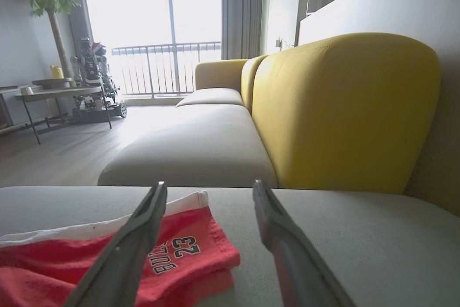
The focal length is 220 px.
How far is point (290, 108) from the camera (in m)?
0.54
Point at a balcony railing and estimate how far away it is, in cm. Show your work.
Position in the image: (152, 68)
Edge pixels: (164, 44), (167, 95)
Size in pixels = √((167 - 164)² + (95 - 44)²) = 51 px
Real size ≈ 77.8 cm
Depth = focal length · real size / size in pixels = 220 · 77.8 / 51 = 335.6 cm
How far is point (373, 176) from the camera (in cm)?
48.1
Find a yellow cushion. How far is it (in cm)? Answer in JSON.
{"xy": [347, 87], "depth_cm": 43.5}
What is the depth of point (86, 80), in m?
2.55
